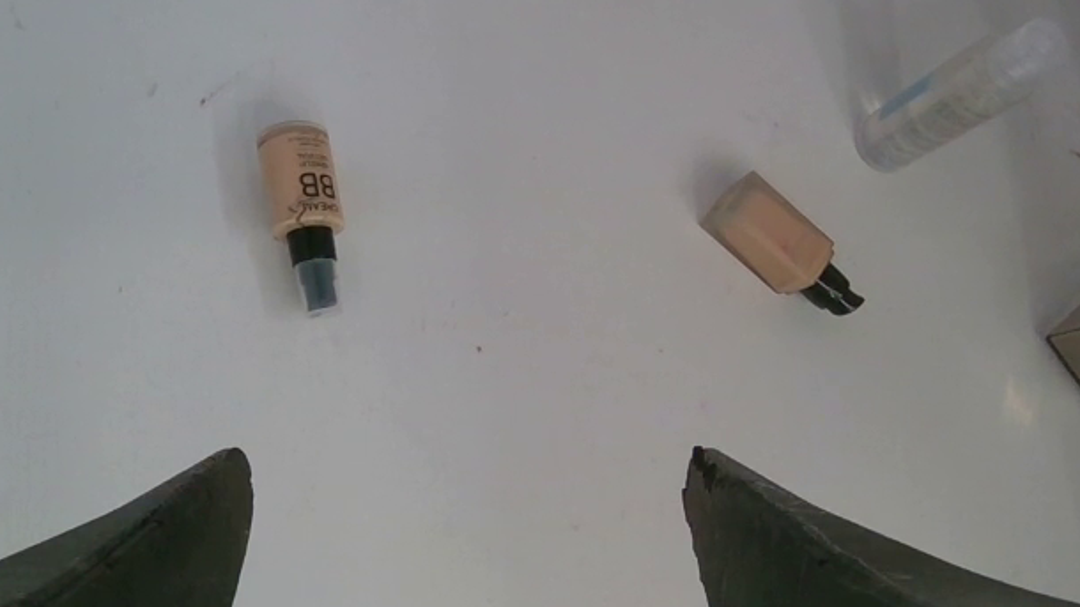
will need to grip the bottle @ <985, 80>, how wide is it
Tell me briefly.

The bottle @ <985, 80> has a width of 0.039 metres.

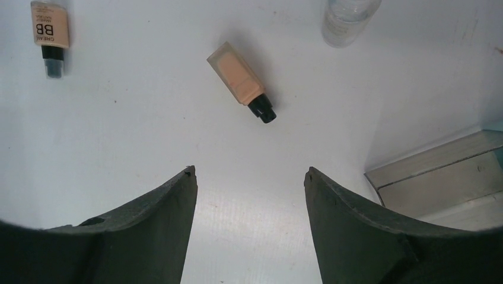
will need to grip the dark cap @ <261, 106>, how wide is it
Tell me briefly.

The dark cap @ <261, 106> has a width of 0.022 metres.

